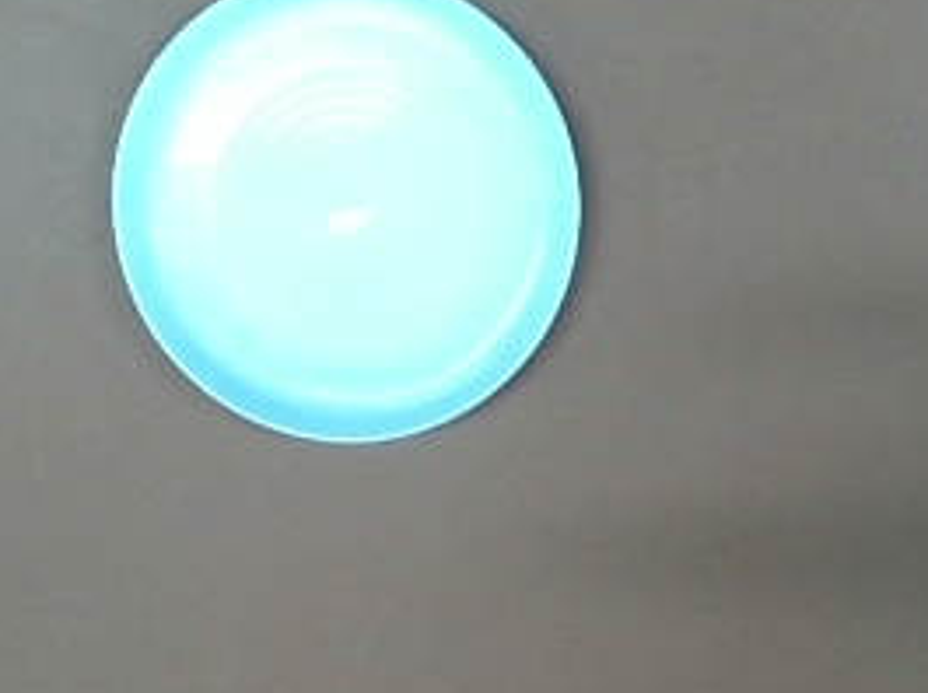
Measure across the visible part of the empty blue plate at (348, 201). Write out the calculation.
Physical size ≈ 18.8 cm
Edge pixels: (113, 204), (583, 204)
Apparent size = 583 - 113 = 470 px
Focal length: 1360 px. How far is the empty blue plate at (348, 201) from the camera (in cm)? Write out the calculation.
Depth = focal length × physical size / apparent size = 1360 × 18.8 / 470 = 54.4 cm
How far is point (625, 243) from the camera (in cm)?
55.6
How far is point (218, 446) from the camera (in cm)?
57.9
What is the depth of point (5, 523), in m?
0.588
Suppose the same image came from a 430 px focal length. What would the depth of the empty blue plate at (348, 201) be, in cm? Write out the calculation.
Depth = focal length × physical size / apparent size = 430 × 18.8 / 470 = 17.2 cm
